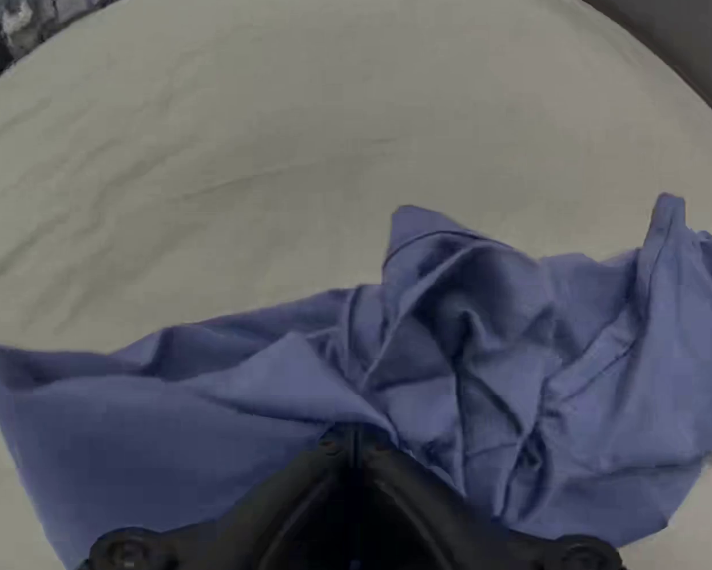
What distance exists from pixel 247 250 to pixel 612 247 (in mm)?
226

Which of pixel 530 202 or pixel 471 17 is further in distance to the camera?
pixel 471 17

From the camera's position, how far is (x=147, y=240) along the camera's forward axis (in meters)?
0.17

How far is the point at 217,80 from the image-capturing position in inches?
9.72

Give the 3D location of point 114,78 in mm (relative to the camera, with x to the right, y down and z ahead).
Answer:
(-302, -257, 277)

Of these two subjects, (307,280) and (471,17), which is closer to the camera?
(307,280)

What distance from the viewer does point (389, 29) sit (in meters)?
0.29

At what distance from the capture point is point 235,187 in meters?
0.19

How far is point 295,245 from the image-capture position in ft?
0.56

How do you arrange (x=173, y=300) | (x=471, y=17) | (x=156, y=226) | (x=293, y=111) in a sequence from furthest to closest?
(x=471, y=17)
(x=293, y=111)
(x=156, y=226)
(x=173, y=300)

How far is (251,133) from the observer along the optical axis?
0.688ft

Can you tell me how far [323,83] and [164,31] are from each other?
0.35 m

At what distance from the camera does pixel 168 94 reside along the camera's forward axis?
24.3 cm

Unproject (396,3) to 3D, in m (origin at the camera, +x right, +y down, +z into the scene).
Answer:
(0.053, -0.387, 0.336)

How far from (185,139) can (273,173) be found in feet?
0.30

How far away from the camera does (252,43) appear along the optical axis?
28.0cm

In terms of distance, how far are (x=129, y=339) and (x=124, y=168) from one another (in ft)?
0.47

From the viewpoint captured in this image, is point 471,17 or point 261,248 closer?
point 261,248

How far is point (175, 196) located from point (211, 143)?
51 mm

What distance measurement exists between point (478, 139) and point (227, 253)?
183mm

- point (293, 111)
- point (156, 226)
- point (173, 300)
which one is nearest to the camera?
point (173, 300)

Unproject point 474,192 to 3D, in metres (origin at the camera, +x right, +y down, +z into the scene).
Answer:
(0.072, -0.057, 0.185)

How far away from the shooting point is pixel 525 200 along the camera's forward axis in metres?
0.18
